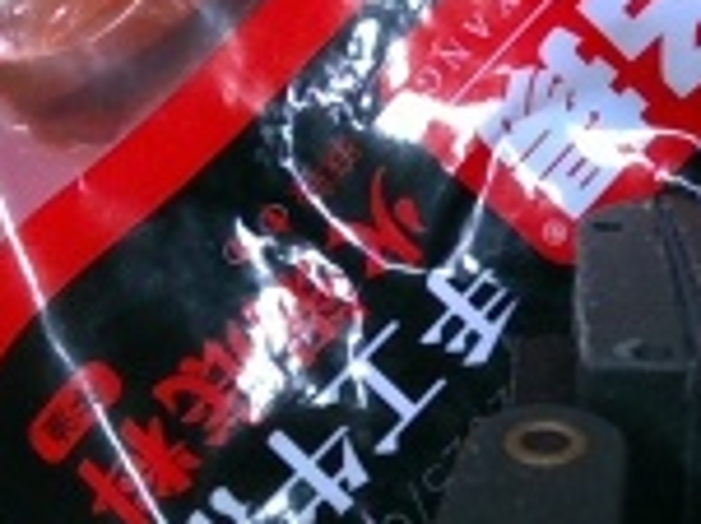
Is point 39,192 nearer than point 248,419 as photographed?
No

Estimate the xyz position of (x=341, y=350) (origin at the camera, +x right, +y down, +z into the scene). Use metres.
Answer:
(0.000, 0.008, 0.095)

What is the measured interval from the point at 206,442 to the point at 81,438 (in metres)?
0.021

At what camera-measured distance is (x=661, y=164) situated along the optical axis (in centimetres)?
9.3

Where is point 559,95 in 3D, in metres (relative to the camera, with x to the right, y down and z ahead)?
(0.020, -0.016, 0.095)

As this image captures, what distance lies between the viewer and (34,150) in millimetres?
133

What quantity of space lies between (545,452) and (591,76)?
0.041m

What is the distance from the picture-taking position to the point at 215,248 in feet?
0.331

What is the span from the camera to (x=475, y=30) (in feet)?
0.384

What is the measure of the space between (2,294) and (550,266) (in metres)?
0.069

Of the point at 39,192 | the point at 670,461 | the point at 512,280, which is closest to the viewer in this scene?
the point at 670,461

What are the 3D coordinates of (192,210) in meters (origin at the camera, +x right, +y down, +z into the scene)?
(-0.015, -0.005, 0.102)

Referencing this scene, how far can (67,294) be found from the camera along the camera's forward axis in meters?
0.108

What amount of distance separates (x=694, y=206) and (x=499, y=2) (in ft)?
0.131

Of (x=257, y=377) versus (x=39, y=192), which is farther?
(x=39, y=192)

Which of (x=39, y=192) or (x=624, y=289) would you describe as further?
(x=39, y=192)

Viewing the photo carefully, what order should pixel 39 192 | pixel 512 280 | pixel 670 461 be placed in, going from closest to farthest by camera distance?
pixel 670 461 → pixel 512 280 → pixel 39 192

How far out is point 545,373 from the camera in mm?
84

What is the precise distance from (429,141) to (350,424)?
2.7 centimetres

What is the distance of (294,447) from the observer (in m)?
0.095

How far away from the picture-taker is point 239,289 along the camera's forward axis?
0.325 ft

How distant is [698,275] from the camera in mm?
80

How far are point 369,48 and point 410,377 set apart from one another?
1.52 inches
